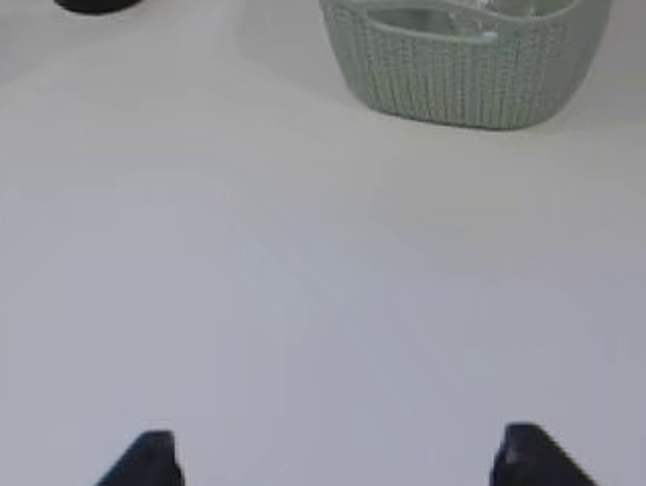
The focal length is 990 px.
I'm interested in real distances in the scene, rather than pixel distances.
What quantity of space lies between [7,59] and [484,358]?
37.4 cm

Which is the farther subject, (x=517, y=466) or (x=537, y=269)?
(x=537, y=269)

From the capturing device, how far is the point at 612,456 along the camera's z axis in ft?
1.458

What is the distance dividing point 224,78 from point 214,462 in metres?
0.261

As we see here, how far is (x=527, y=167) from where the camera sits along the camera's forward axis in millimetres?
554

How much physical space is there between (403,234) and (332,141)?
8.2 centimetres

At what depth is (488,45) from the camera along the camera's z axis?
1.655ft

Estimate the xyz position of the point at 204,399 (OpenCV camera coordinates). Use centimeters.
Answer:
(-5.7, 7.6, 48.3)

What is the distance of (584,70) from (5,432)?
1.209 ft

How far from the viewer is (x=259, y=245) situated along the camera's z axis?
53.9cm

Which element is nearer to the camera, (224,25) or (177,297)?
(177,297)

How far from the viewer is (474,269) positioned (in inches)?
20.26

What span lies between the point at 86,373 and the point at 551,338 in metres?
0.231

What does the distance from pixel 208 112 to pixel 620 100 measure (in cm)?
24.4

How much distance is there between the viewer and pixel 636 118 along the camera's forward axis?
0.569 metres

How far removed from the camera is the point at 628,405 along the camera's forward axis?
0.459m

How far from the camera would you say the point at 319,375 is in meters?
0.485

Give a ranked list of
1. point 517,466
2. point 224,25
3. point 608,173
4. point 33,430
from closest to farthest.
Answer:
point 517,466, point 33,430, point 608,173, point 224,25

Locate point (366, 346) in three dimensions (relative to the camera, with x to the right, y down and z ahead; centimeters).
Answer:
(2.2, 5.1, 49.2)

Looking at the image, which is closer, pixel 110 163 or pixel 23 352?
pixel 23 352

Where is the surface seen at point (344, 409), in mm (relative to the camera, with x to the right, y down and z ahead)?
(10, 79, 472)

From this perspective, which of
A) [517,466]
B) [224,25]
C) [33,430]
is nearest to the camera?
[517,466]

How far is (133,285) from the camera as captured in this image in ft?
1.738
